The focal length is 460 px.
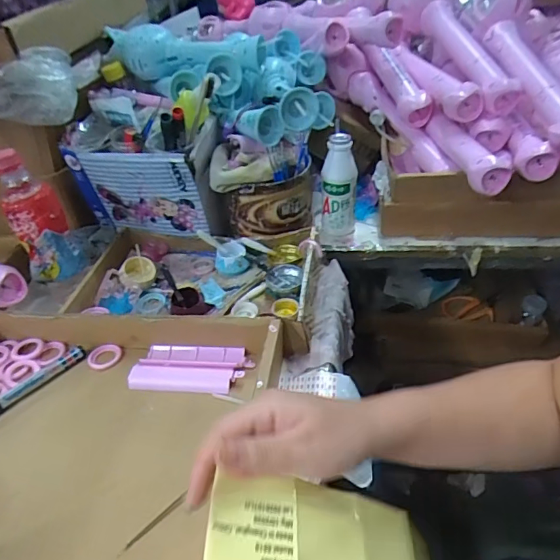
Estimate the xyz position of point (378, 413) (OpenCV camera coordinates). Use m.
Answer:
(0.064, 0.087, 0.300)

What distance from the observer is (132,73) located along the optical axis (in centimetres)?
66.4

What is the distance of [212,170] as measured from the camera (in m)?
0.601

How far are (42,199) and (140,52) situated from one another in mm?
255

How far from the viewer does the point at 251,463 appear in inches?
9.86

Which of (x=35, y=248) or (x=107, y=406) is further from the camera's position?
(x=35, y=248)

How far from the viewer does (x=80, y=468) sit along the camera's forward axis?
0.427 meters

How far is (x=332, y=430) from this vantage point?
0.904 feet

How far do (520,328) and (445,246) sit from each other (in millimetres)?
306

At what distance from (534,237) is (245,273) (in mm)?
417

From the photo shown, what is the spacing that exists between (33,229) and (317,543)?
18.19 inches

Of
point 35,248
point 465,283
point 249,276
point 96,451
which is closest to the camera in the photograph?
point 96,451

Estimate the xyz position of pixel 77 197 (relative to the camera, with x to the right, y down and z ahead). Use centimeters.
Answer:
(-28.5, -11.7, 64.9)

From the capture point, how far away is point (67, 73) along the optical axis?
21.41 inches

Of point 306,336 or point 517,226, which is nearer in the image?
point 306,336

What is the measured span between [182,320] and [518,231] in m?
0.487

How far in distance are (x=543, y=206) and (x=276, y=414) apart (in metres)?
0.536

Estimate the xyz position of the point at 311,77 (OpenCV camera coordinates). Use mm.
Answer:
(52, -335, 759)

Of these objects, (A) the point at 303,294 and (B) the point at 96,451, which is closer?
(B) the point at 96,451

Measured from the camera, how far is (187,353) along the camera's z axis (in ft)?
1.671

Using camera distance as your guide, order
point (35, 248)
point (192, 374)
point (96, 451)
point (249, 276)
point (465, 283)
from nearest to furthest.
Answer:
1. point (96, 451)
2. point (192, 374)
3. point (35, 248)
4. point (249, 276)
5. point (465, 283)

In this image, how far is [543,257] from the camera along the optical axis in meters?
0.647

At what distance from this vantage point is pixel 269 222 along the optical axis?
639 millimetres
